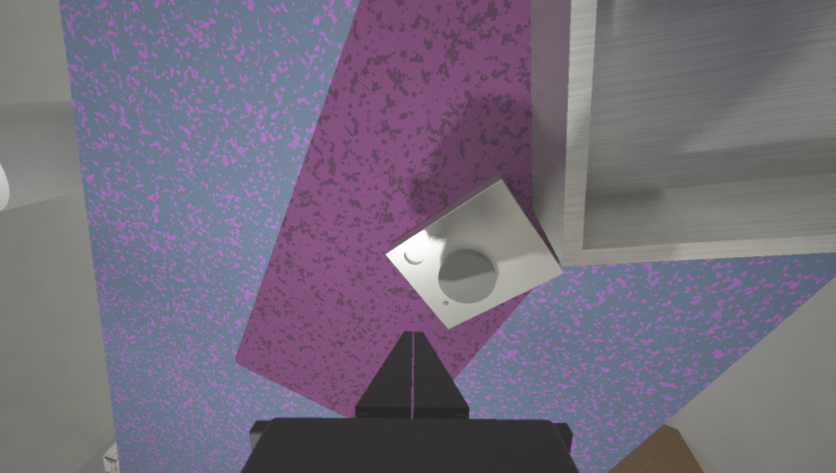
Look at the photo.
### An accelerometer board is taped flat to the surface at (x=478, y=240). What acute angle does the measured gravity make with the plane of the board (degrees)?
approx. 90 deg

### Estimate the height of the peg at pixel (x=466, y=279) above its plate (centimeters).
approx. 0.8 cm

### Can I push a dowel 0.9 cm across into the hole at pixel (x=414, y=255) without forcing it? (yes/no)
yes

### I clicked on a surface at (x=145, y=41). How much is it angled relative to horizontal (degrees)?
approx. 0 deg

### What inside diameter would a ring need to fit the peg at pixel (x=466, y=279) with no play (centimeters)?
approx. 4.1 cm

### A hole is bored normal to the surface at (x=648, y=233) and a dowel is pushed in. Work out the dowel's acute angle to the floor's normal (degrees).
approx. 90 deg

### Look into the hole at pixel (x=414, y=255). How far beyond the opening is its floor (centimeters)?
approx. 0.4 cm

